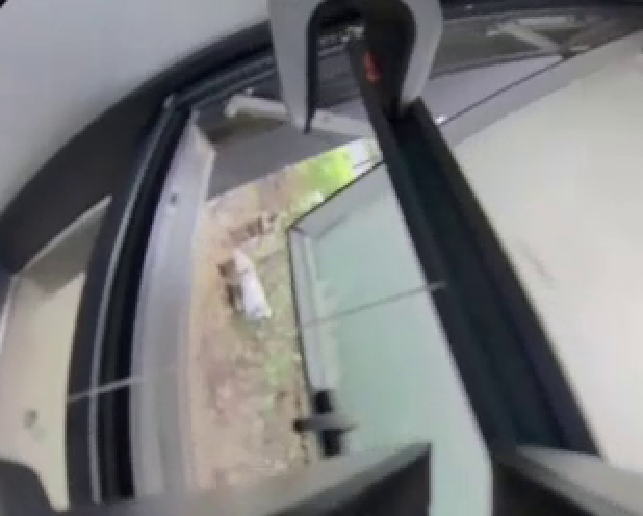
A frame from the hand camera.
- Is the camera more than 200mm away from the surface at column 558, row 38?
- yes
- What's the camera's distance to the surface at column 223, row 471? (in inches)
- 53.5in
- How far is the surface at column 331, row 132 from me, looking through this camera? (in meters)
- 0.539m
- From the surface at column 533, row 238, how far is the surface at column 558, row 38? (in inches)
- 13.9in
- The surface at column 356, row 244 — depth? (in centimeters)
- 59.1cm
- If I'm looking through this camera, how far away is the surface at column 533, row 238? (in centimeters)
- 35.7cm
